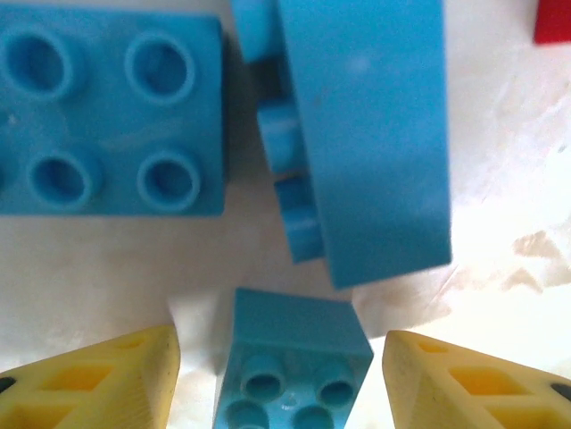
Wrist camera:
[request] what is distance of the point at x=31, y=323 to the camera
[m]
[reply] 0.089 m
[request] From the camera's point of view, which is nearer: the point at x=174, y=239 or the point at x=192, y=37?
[reply] The point at x=192, y=37
[request] Of the point at x=180, y=374 and the small blue brick at pixel x=291, y=375, which has the smaller depth?
[reply] The small blue brick at pixel x=291, y=375
[request] How far into the scene is the point at x=558, y=185, counting from the camera? [m]
[reply] 0.086 m
